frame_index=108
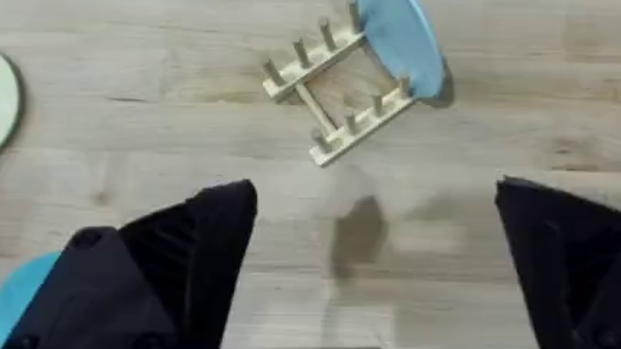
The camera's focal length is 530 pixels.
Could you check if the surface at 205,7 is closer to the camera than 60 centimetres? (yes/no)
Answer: Yes.
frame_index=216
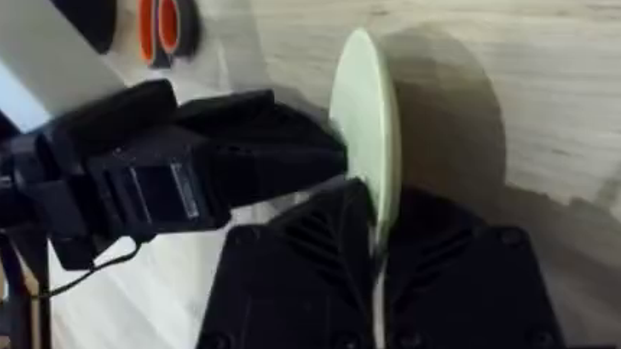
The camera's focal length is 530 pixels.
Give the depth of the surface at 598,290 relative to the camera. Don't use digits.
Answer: Seventeen centimetres.
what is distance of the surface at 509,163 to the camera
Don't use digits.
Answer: Nineteen centimetres.
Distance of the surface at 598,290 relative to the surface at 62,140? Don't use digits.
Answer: Twenty-two centimetres.
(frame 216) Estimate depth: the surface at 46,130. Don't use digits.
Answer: Twenty-three centimetres.
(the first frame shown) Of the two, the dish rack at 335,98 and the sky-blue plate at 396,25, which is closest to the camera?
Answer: The sky-blue plate.
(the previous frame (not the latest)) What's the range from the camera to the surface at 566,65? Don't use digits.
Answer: Forty-one centimetres.
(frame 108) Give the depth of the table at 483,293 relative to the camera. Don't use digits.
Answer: Forty centimetres.
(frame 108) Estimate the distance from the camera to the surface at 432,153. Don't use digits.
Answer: Forty-two centimetres.
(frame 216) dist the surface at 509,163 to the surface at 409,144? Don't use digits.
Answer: Five centimetres.
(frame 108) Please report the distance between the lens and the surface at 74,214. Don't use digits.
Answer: Forty-six centimetres.
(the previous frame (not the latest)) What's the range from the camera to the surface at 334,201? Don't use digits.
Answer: Forty-three centimetres.
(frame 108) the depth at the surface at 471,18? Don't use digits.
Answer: Forty-three centimetres.
